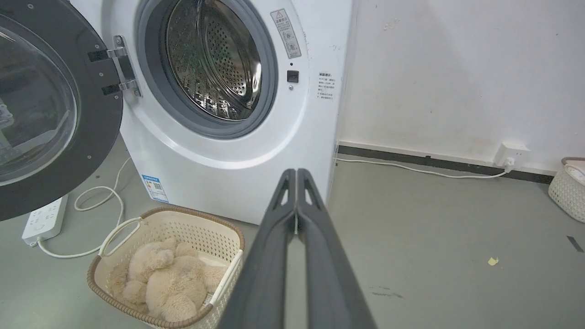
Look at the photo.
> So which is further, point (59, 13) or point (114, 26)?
Point (114, 26), by depth.
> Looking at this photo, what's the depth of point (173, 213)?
Depth: 58.7cm.
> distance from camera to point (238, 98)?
I'd estimate 89.8cm.
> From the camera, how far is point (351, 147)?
Estimated at 104.6cm.
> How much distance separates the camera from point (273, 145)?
It's roughly 52.6cm from the lens.
